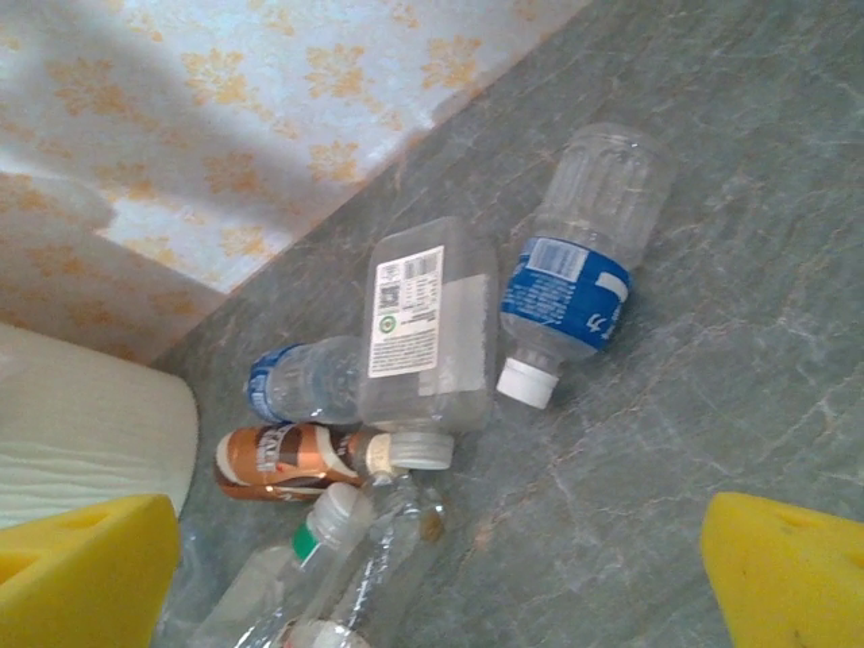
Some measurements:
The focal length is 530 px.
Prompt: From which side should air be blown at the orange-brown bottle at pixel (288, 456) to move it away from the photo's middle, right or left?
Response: Right.

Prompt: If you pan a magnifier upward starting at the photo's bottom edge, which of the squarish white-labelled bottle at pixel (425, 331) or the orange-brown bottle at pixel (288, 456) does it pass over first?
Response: The orange-brown bottle.

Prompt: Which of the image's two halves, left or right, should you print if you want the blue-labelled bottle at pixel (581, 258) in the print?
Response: Right.

